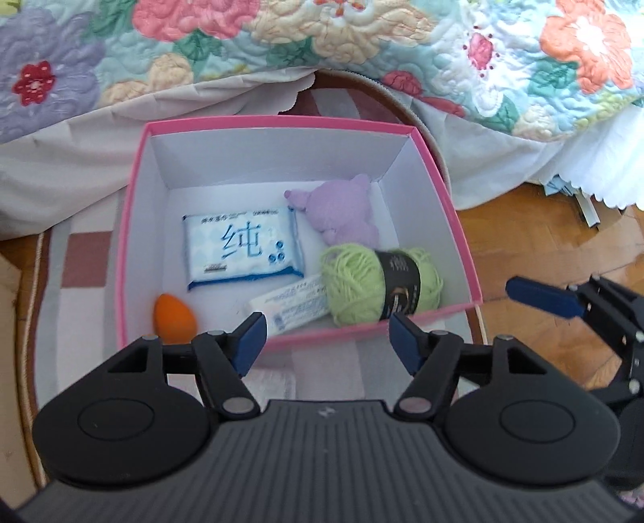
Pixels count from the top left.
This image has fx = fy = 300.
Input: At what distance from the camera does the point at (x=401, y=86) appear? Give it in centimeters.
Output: 28.2 cm.
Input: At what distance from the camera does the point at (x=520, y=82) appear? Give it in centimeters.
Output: 24.9 cm.
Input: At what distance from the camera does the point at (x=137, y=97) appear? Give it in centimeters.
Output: 24.1 cm.
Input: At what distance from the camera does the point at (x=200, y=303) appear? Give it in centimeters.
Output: 27.6 cm.
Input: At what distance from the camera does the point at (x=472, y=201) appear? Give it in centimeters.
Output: 42.3 cm.
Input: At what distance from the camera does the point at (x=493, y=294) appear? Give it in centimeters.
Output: 38.4 cm.
